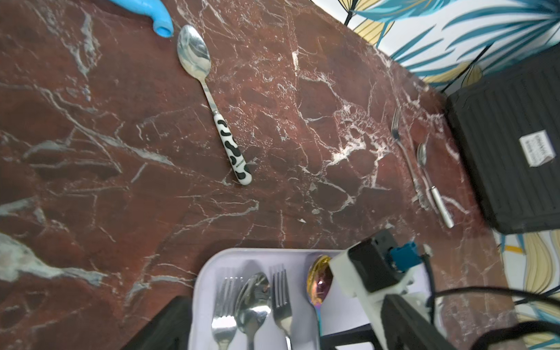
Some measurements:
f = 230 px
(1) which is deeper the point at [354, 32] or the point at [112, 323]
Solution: the point at [354, 32]
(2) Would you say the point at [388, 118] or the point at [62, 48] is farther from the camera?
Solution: the point at [388, 118]
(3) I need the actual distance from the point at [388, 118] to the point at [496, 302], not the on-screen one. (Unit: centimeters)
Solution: 45.9 centimetres
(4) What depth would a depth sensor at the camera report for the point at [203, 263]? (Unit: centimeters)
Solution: 22.3 centimetres
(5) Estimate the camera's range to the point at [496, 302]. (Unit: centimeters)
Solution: 50.5 centimetres
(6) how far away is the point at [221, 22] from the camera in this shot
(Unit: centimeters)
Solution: 31.7 centimetres
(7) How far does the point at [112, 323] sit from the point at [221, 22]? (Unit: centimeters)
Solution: 33.5 centimetres
